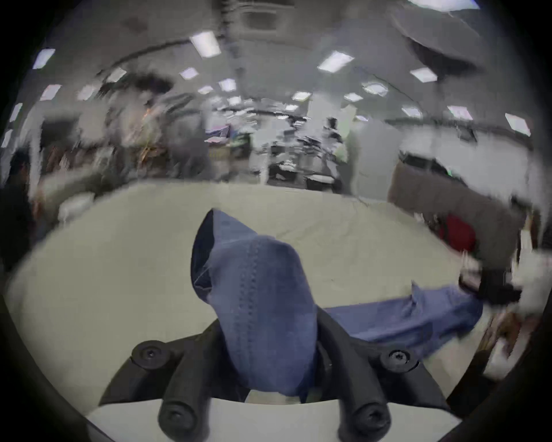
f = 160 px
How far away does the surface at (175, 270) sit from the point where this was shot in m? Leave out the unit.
0.304
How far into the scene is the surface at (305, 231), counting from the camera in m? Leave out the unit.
0.552
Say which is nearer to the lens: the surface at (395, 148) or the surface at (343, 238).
surface at (343, 238)
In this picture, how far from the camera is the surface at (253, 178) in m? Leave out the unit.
3.976
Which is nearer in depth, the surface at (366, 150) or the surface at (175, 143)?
surface at (175, 143)
